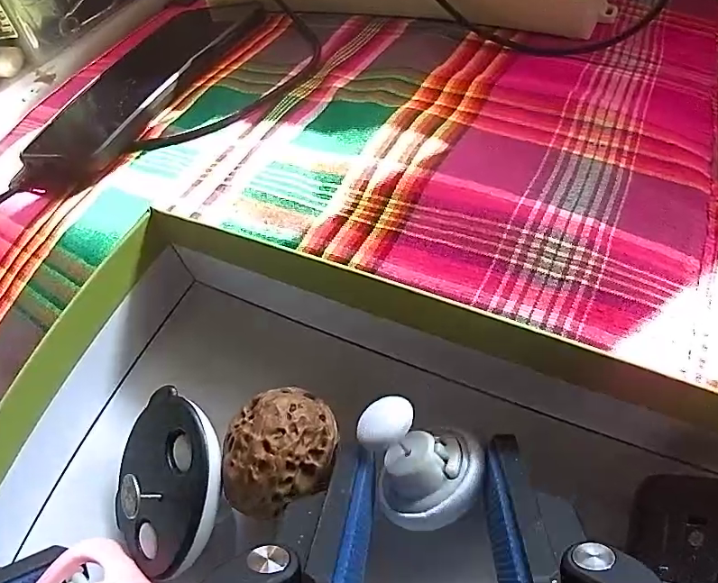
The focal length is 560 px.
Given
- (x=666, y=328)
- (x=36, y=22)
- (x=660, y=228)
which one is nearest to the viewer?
(x=666, y=328)

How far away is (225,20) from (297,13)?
44 mm

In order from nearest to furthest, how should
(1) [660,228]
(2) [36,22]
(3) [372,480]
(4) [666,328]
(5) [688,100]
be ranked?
(3) [372,480] → (4) [666,328] → (1) [660,228] → (5) [688,100] → (2) [36,22]

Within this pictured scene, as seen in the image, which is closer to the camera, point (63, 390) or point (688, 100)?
point (63, 390)

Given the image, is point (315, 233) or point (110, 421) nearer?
point (110, 421)

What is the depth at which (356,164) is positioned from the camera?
0.662 ft

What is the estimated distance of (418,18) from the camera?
27.5 centimetres

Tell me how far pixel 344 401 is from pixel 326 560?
0.222 ft

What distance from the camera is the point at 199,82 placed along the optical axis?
276 mm

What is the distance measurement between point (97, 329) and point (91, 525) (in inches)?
2.23

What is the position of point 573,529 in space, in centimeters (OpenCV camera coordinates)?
(3.5, 3.9, 8.0)

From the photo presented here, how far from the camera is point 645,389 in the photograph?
10.1 centimetres

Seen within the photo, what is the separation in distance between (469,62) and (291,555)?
223mm

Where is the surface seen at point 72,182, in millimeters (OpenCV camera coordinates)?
(-140, -53, 241)

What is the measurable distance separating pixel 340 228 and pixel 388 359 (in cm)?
5.5

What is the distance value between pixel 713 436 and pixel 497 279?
0.258 ft

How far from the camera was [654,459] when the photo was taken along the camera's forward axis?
0.115m

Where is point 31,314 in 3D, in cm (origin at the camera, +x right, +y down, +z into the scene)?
(-13.2, 0.8, 19.5)

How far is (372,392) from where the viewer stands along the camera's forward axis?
0.144m

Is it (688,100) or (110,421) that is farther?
(688,100)

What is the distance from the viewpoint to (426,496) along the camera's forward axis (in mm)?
107

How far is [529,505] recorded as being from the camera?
0.087 meters

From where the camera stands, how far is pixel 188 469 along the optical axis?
116 millimetres
